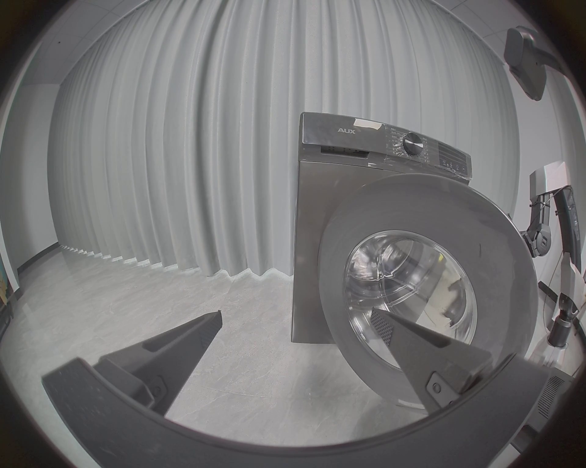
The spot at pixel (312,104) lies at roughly 723 mm from the camera.
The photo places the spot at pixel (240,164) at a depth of 862 mm.
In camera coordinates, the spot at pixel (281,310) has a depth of 801 mm.
